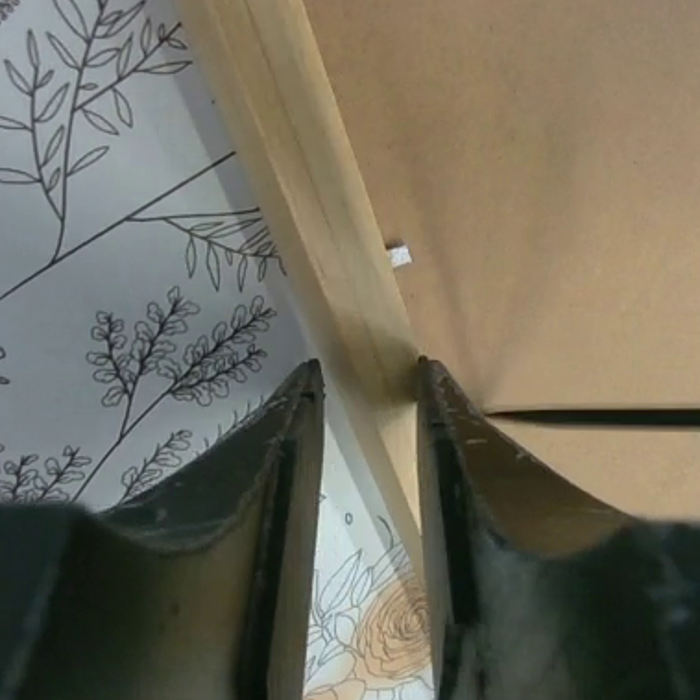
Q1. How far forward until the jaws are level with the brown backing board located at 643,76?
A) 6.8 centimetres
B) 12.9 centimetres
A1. A

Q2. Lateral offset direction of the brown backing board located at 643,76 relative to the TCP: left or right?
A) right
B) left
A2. A

